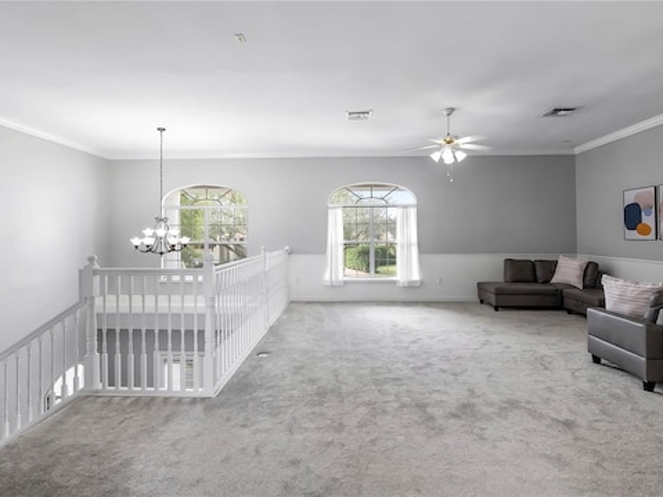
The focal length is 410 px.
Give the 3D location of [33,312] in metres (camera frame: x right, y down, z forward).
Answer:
(-4.35, 0.93, 5.87)

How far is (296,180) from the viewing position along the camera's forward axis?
7.77m

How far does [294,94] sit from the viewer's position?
448cm

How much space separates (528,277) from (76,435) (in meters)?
7.06

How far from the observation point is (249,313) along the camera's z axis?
4670 mm

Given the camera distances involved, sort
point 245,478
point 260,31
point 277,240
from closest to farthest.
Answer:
point 245,478 < point 260,31 < point 277,240

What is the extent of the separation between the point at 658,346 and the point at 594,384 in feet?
1.82

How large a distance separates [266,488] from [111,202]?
7309 mm

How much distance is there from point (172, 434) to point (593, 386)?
3.28m

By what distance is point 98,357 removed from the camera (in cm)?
329

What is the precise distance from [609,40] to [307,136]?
13.1 feet

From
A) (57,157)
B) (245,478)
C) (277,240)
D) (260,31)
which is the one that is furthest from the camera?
(277,240)

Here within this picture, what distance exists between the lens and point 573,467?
7.34 feet

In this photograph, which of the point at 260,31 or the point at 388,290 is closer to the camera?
the point at 260,31

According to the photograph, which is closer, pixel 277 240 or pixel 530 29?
pixel 530 29

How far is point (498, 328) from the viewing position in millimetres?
5529

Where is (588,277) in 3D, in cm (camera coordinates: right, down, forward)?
(420, 48, 674)

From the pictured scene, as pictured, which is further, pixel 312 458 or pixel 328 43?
pixel 328 43

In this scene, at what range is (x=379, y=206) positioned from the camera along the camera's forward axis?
789 centimetres

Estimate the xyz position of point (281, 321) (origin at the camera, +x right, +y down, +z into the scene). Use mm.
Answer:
(-741, 1085, 6014)

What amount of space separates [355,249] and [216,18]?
5505mm

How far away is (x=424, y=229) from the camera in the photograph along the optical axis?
25.7ft

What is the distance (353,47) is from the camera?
134 inches
